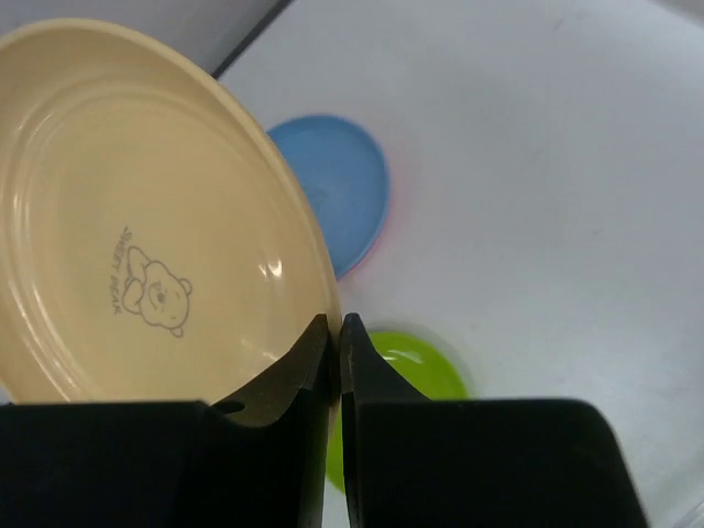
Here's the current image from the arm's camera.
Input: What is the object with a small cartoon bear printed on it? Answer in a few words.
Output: A cream-yellow plate
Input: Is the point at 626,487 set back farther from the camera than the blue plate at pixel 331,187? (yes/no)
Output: No.
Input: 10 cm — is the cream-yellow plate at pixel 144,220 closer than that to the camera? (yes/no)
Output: No.
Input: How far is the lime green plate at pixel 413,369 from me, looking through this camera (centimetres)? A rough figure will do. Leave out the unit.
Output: 39
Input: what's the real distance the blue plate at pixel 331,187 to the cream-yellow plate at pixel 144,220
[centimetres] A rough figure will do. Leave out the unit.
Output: 30
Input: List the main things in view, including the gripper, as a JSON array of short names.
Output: ["cream-yellow plate", "blue plate", "lime green plate", "white surface", "black gripper"]
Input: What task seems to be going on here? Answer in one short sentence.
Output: The gripper seems to be picking up or moving a plate by its rim.
